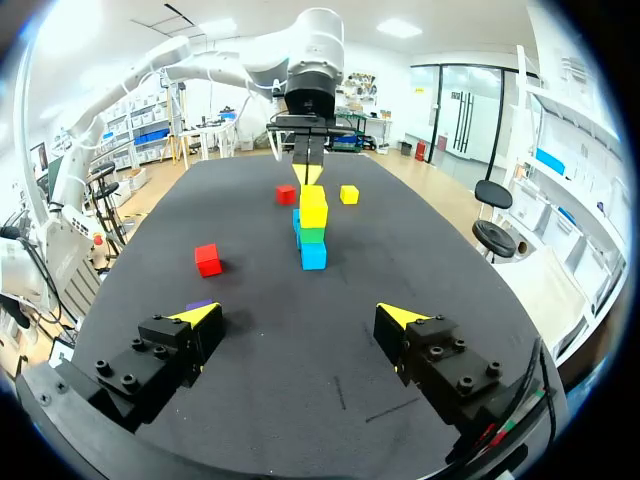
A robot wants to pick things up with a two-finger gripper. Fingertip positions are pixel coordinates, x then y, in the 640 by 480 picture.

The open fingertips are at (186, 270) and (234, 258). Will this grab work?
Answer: Yes

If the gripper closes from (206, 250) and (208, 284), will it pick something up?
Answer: Yes

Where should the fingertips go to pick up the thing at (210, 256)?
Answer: [[192, 269], [228, 261]]

